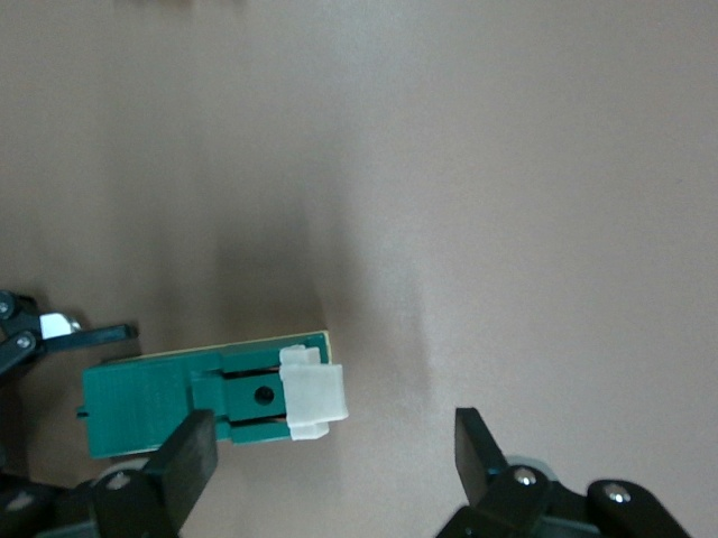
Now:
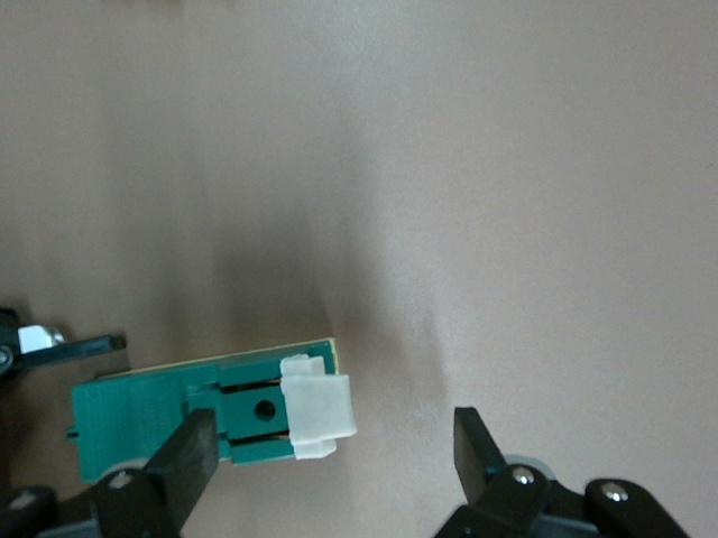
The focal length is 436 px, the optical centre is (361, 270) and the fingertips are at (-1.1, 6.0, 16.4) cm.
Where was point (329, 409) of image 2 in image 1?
[324, 395]
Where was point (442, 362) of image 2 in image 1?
[427, 356]
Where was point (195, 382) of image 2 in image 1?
[199, 368]
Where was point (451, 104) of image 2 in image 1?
[444, 115]
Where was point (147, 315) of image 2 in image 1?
[155, 304]
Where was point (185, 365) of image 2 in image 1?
[190, 352]
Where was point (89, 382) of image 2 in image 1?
[100, 366]
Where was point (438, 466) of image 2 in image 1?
[421, 452]
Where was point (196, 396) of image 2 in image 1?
[199, 381]
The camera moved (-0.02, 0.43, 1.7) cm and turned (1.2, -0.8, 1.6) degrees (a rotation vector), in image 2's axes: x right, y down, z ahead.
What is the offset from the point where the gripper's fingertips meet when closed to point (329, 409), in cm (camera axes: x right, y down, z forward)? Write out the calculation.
Same point in image 1: (324, 395)
Lens distortion: small
Without the rotation = (324, 395) rotated by (-1.2, 0.8, -1.6) degrees = (334, 406)
Shift in x = 334 − 329 = 5 px, too small to triangulate
Estimated depth ≈ 16.6 cm
Right of the camera = (x − centre x) × depth ÷ focal length = (329 − 361) × 16.6 ÷ 436 = -1.2 cm
Down from the camera = (y − centre y) × depth ÷ focal length = (409 − 270) × 16.6 ÷ 436 = 5.3 cm
Offset = (right, down, depth) − fingertips = (-1.2, 5.3, 16.6) − (-1.1, 6.0, 16.4) = (-0.1, -0.7, 0.2) cm
Between the fingers? yes
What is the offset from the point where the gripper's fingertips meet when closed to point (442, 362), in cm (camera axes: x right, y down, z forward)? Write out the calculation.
Same point in image 1: (427, 356)
Lens distortion: small
Without the rotation = (427, 356) rotated by (-1.2, 0.8, -1.6) degrees = (436, 364)
Shift in x = 436 − 442 = -6 px, too small to triangulate
Estimated depth ≈ 22.8 cm
Right of the camera = (x − centre x) × depth ÷ focal length = (442 − 361) × 22.8 ÷ 436 = 4.2 cm
Down from the camera = (y − centre y) × depth ÷ focal length = (362 − 270) × 22.8 ÷ 436 = 4.8 cm
Offset = (right, down, depth) − fingertips = (4.2, 4.8, 22.8) − (-1.1, 6.0, 16.4) = (5.3, -1.2, 6.4) cm
Between the fingers? no
